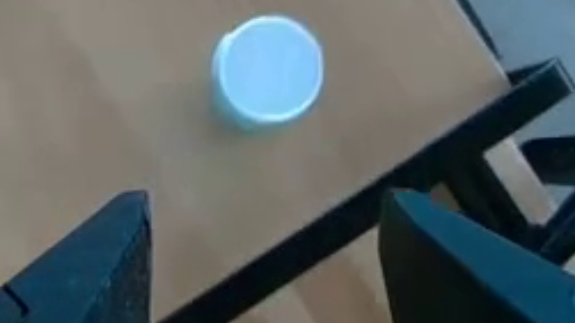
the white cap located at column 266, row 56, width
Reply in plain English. Probably around 2.7 centimetres.
